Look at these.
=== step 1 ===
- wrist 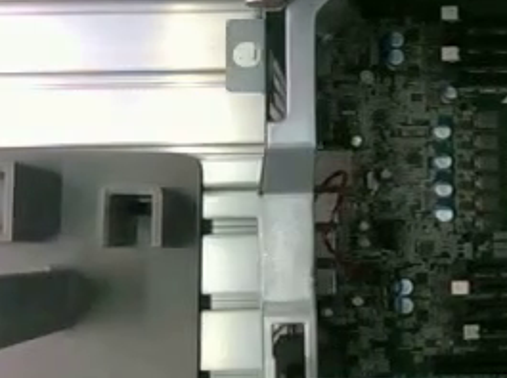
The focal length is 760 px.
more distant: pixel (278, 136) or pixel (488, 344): pixel (488, 344)
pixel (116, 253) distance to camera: 408 mm
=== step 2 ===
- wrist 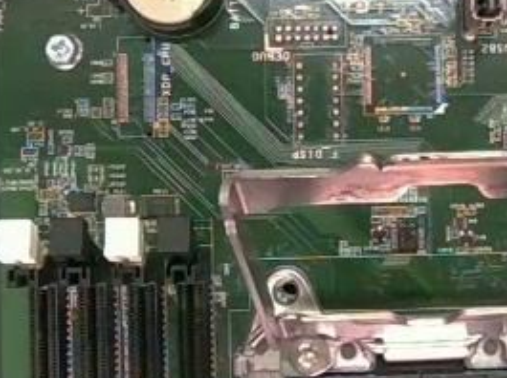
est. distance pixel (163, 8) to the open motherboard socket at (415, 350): 88 mm
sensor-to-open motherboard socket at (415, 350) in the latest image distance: 153 mm
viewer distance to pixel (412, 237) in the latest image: 160 mm
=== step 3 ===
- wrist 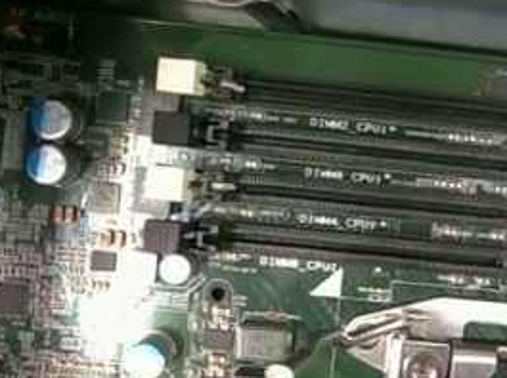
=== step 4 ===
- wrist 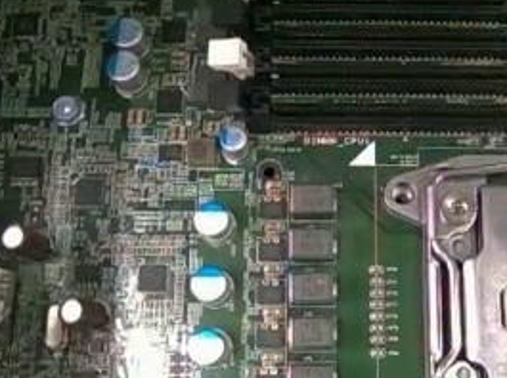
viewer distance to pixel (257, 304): 181 mm
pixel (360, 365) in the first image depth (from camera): 375 mm
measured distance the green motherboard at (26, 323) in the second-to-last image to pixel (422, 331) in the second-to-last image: 84 mm
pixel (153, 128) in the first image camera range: 415 mm
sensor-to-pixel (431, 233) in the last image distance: 176 mm
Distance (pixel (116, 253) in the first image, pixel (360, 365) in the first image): 139 mm
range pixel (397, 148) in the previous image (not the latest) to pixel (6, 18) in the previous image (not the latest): 80 mm
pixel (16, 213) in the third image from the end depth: 172 mm
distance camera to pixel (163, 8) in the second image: 163 mm
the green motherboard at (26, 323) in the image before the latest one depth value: 170 mm
